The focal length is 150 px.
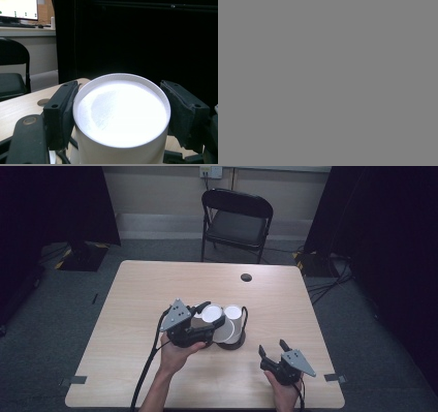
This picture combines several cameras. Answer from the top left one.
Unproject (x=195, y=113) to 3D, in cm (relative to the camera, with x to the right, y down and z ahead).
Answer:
(4.1, 1.5, 7.0)

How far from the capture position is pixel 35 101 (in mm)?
467

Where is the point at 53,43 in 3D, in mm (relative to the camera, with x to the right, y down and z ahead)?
(-623, -431, 1638)

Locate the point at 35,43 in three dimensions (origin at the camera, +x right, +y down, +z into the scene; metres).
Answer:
(-0.754, -0.392, 1.481)

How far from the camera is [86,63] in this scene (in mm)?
1492

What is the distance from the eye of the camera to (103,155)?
7.1 centimetres

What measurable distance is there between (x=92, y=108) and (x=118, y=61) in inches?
47.09

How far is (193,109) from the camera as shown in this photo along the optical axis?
7.1 centimetres

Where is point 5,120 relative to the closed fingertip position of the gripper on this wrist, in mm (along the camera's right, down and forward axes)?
(-274, 92, 259)

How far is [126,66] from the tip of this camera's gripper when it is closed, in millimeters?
1134

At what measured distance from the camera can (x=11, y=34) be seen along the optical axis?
1.296 metres

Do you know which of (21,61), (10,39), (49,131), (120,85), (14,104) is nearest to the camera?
(49,131)

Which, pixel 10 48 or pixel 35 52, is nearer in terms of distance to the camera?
pixel 10 48

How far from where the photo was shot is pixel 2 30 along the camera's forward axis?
1241mm

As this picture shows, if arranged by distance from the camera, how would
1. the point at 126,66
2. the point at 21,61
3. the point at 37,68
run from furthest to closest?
the point at 37,68
the point at 126,66
the point at 21,61

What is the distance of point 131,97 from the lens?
9.2 centimetres

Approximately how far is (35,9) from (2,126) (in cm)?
156.3

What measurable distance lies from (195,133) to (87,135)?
0.053 m

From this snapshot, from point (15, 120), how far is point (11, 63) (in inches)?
24.94

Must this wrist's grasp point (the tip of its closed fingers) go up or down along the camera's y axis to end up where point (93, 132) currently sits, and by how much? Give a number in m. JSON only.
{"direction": "down", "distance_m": 0.018}

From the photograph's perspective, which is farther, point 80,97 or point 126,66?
point 126,66

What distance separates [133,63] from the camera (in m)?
1.183

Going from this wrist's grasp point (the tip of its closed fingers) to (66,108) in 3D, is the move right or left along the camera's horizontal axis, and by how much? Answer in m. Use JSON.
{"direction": "left", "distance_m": 0.029}

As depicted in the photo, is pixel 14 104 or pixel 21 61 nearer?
pixel 14 104

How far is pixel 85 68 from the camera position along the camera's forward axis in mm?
1520

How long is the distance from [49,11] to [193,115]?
3.508 m
